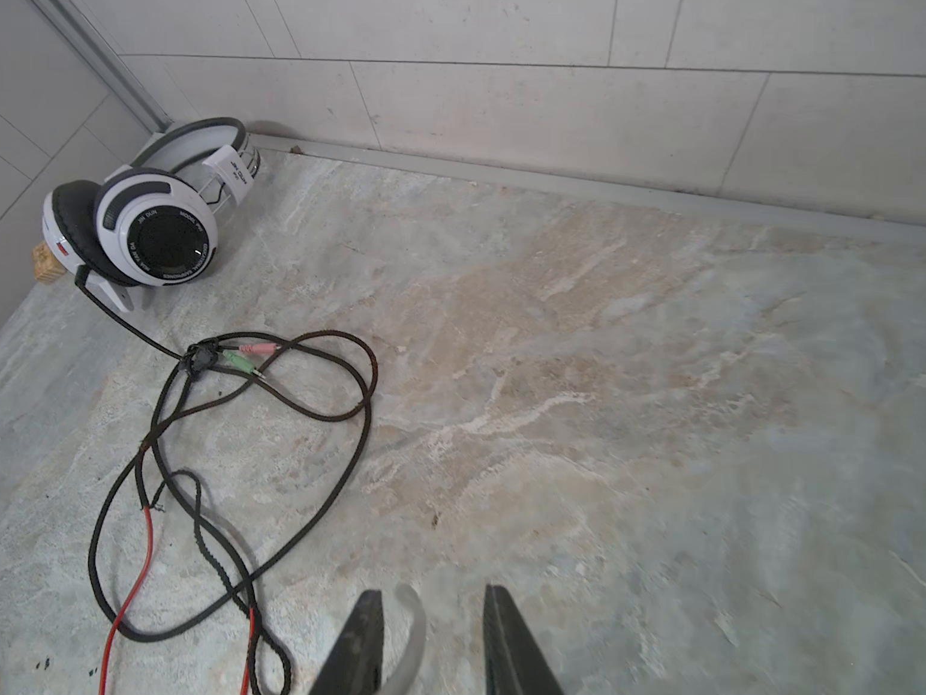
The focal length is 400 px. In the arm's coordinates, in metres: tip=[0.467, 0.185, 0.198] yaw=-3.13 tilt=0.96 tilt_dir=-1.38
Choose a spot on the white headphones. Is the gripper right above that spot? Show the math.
White headphones: pixel (134, 227)
Spot straight below the gripper: (498, 605)
Gap right in the picture ≈ -0.283 m
Gap up in the picture ≈ 0.278 m
Picture right, in the arm's axes = (cos(yaw), sin(yaw)) = (cos(-3.13), sin(-3.13)) = (-1.000, -0.012)
Picture up, in the arm's axes = (-sin(yaw), cos(yaw)) = (0.012, -1.000)
Move = gap right · picture right + gap up · picture up = -0.283 · (-1.000, -0.012) + 0.278 · (0.012, -1.000) = (0.286, -0.275) m
New position = tip + move = (0.467, 0.185) + (0.286, -0.275) = (0.753, -0.090) m
Distance to move = √(0.286² + (-0.275)²) = 0.397 m
Lined up (within 0.02 m)? 0.397 ≥ 0.02, so no
